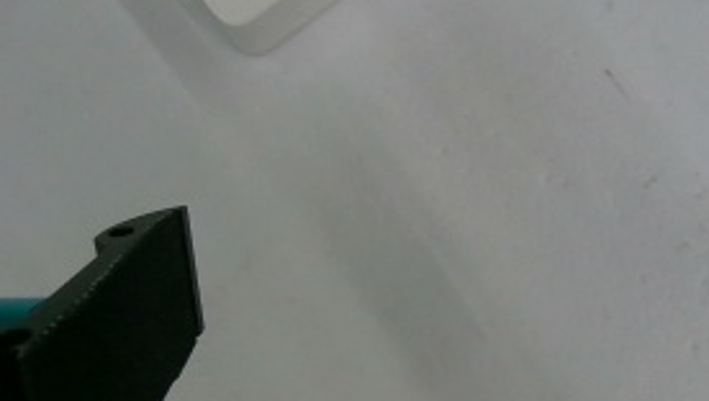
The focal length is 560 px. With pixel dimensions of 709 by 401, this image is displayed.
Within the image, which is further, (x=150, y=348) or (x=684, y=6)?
(x=684, y=6)

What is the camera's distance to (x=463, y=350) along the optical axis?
0.665 feet

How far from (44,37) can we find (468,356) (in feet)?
0.651

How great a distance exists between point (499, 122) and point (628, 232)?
64mm

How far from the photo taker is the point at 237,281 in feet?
0.685

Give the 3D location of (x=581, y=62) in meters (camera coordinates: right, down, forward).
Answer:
(0.088, -0.053, 0.208)

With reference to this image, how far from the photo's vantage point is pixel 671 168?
20.4 cm

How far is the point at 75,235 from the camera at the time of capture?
213 mm

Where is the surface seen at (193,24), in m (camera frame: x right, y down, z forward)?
(-0.060, -0.067, 0.216)

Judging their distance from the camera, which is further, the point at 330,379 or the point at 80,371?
the point at 330,379

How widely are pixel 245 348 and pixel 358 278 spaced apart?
0.048m

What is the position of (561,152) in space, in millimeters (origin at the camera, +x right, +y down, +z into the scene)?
(79, -18, 206)

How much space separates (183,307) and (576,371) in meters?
0.158

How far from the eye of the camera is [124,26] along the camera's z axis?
0.217m

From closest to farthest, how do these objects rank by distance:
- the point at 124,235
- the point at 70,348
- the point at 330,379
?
the point at 70,348, the point at 124,235, the point at 330,379

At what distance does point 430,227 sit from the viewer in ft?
0.677

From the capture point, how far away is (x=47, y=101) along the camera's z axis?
0.217 metres

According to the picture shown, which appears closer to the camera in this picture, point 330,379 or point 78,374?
point 78,374

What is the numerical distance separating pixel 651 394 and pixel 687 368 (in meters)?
0.017

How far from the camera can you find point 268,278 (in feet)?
0.683

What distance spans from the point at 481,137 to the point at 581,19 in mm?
62

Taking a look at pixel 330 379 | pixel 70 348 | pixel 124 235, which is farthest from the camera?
pixel 330 379

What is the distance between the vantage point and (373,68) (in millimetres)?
212
